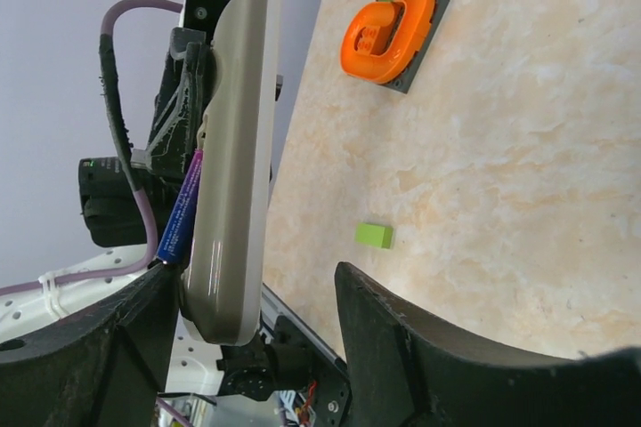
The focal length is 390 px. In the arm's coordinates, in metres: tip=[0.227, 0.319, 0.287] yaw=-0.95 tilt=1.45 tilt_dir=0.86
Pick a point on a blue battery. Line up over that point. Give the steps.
Blue battery: at (180, 229)
Going straight down, the gripper lands at: (603, 323)
Offset right in the picture ≈ 0.003 m
Offset up in the picture ≈ 0.010 m
Picture right, in the arm's axes = (cos(yaw), sin(yaw)) = (cos(-0.95), sin(-0.95)) = (0.582, -0.813)
Picture up, in the arm's axes = (-sin(yaw), cos(yaw)) = (0.813, 0.582)
Move = offset right * picture right + offset up * picture up = 0.003 * (0.582, -0.813) + 0.010 * (0.813, 0.582) = (0.010, 0.003) m
Target = tip + move = (0.227, 0.319) + (0.010, 0.003) = (0.237, 0.322) m
Length of the move = sqrt(0.010^2 + 0.003^2) = 0.010 m
Lined up before the move (within 0.02 m)? 0.010 < 0.02, so yes
